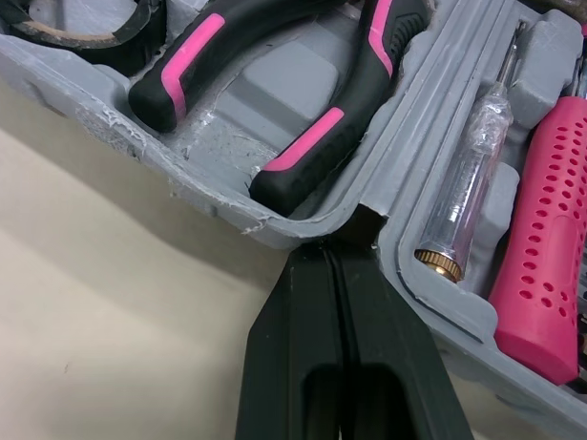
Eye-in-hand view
Input: For point (x=556, y=81) and point (x=390, y=115), which is farther from the camera?
Output: point (x=556, y=81)
Input: Point (x=460, y=350) or point (x=429, y=147): which one is nearer the camera?
Output: point (x=460, y=350)
Input: Depth of point (x=462, y=205) from the viewer?
Output: ~9.7 centimeters
Input: Tell me how far into the scene point (x=98, y=387) sits, measured from the camera.
Output: ~7.8 centimeters
Input: distance camera point (x=509, y=338)
Output: ~8.3 centimeters
Input: Give me the direct distance from point (x=509, y=338) to point (x=98, y=387).
Output: ~8.9 centimeters
